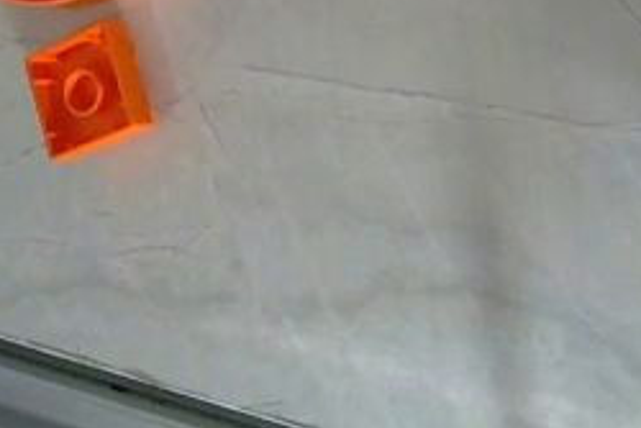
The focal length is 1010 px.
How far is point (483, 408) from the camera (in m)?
0.25
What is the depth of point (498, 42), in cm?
24.4
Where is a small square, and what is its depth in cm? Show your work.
Pixel: (83, 78)
Edge pixels: (72, 36), (103, 144)
Size in pixels = √((103 - 72)² + (144 - 36)²) = 112 px
Physical size ≈ 3.2 cm
Distance = focal length · physical size / size in pixels = 1010 · 3.2 / 112 = 28.9 cm
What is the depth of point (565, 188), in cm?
23.7
